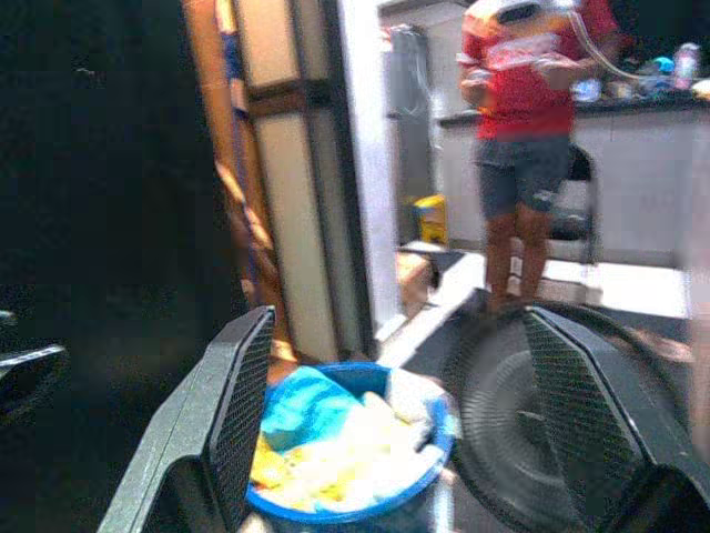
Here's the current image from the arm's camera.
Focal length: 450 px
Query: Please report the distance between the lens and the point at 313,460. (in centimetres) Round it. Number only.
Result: 67
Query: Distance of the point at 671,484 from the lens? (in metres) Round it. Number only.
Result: 0.06
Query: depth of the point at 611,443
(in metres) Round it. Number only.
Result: 0.07
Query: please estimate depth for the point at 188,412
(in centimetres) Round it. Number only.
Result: 7
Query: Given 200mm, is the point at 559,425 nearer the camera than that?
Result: yep
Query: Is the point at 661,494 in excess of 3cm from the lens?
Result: yep
